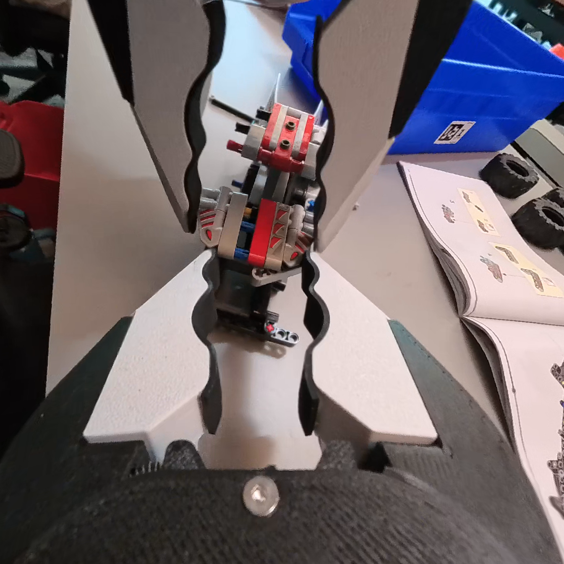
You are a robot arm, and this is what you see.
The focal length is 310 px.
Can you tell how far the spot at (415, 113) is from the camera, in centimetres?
about 31.6 cm
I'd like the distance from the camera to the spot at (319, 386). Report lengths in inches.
about 2.9 in
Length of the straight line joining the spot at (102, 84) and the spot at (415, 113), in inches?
about 12.1 in
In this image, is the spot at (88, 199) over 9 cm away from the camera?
yes
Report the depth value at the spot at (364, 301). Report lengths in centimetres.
about 10.2 cm
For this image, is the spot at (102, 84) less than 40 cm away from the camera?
yes
